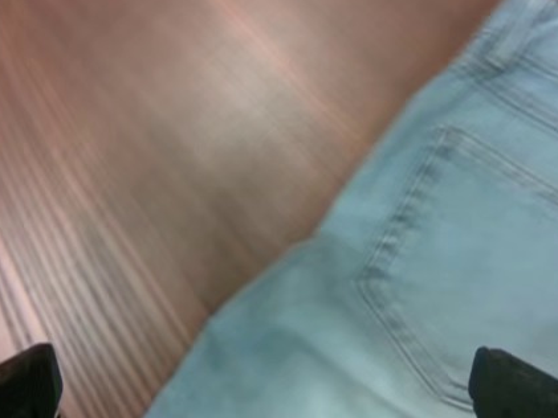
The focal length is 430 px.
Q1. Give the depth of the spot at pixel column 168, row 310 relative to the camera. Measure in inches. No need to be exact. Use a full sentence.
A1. The distance from the camera to the spot at pixel column 168, row 310 is 10 inches.

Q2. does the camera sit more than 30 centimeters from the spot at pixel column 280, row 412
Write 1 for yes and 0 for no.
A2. 0

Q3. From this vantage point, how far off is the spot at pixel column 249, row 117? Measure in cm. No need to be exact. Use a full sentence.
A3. Looking through the camera, the spot at pixel column 249, row 117 is about 27 centimeters away.

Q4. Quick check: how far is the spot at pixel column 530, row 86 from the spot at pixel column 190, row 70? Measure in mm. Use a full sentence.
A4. Taking depth into account, the spot at pixel column 530, row 86 and the spot at pixel column 190, row 70 are 212 millimeters apart.

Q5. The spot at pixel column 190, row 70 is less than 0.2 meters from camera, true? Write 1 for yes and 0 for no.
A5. 0

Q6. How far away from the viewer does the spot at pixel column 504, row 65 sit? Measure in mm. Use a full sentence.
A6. Seen from the camera, the spot at pixel column 504, row 65 lies at a depth of 258 millimeters.

